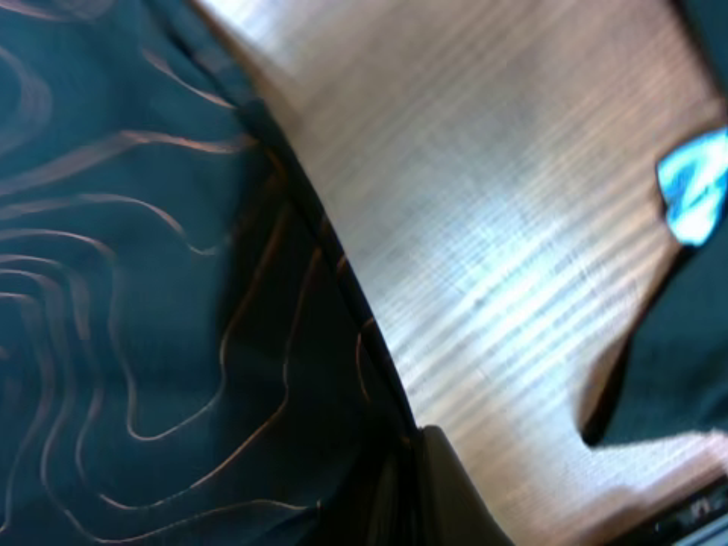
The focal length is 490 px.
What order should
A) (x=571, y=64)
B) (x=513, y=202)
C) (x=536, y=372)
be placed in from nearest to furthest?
(x=571, y=64) < (x=513, y=202) < (x=536, y=372)

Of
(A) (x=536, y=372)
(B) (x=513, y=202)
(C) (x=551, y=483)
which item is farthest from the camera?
(C) (x=551, y=483)

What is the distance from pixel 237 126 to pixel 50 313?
0.095 m

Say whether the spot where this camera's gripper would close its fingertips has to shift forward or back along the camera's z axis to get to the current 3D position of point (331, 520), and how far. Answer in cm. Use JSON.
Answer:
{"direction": "back", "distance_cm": 3.5}

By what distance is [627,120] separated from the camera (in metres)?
0.160

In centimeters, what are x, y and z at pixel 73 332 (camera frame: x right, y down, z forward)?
(-10.2, 2.1, 18.2)

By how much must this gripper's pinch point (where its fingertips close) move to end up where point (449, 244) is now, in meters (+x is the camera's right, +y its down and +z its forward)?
(0.024, -0.045, 0.085)

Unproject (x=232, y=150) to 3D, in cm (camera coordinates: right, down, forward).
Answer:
(-4.1, -3.8, 15.8)

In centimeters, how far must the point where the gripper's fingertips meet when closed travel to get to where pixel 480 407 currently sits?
13.7

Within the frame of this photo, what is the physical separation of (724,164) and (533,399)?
0.123 m

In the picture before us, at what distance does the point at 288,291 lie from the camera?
18.1 centimetres

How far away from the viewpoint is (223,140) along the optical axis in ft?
0.511

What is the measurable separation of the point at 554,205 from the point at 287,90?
10.0 centimetres

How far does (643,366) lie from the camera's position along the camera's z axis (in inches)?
7.93

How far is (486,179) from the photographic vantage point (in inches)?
6.62

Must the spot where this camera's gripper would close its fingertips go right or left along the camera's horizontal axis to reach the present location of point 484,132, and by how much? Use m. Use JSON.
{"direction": "right", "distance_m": 0.032}

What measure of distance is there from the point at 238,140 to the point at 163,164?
25 mm

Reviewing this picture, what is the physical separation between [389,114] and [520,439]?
0.546 feet

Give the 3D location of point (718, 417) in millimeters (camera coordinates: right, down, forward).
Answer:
(157, 64, 205)

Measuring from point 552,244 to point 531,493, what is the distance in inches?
5.85

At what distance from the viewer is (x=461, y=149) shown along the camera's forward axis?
16.2 centimetres

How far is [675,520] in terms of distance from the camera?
262 millimetres

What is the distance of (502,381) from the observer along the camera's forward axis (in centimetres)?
21.4

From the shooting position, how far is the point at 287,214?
169 mm

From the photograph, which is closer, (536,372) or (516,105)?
(516,105)

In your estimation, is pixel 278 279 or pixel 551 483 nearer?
pixel 278 279

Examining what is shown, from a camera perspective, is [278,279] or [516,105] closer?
[516,105]
